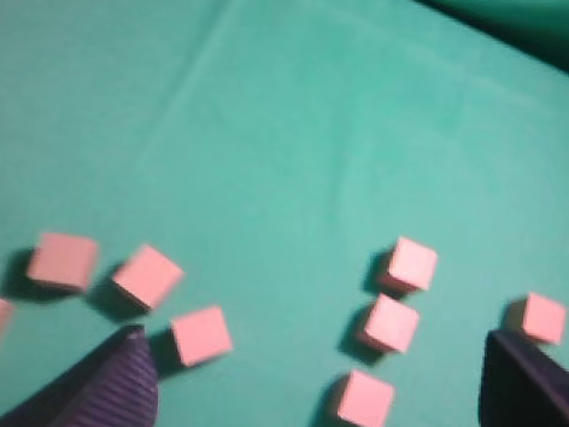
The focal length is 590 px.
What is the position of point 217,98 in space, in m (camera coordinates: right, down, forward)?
(-0.050, -0.087, 0.445)

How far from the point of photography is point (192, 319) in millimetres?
364

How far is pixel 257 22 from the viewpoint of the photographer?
1.549ft

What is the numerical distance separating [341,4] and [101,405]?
0.457m

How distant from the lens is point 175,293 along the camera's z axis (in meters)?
0.398

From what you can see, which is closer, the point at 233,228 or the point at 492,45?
the point at 233,228

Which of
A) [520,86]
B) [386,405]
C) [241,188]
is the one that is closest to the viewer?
[386,405]

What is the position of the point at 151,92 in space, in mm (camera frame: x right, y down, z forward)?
(-97, -89, 436)

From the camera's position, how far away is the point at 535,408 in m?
0.092

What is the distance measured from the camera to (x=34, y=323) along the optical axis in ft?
1.225

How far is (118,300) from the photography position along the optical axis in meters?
0.388

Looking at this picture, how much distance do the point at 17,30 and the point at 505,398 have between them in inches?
16.99

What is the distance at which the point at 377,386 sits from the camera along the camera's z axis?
1.233 feet

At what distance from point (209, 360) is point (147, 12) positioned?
262mm

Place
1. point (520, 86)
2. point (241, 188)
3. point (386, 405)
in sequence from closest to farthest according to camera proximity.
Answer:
point (386, 405) → point (241, 188) → point (520, 86)

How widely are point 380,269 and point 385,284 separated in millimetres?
11

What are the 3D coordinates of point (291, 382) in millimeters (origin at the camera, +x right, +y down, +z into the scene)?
(5, 111, 396)

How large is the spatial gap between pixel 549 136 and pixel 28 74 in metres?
0.411

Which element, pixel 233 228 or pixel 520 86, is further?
pixel 520 86

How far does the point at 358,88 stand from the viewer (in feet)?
1.551

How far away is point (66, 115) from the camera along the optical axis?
0.418 m

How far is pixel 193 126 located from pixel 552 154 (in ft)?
0.979

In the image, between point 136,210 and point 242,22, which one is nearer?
point 136,210
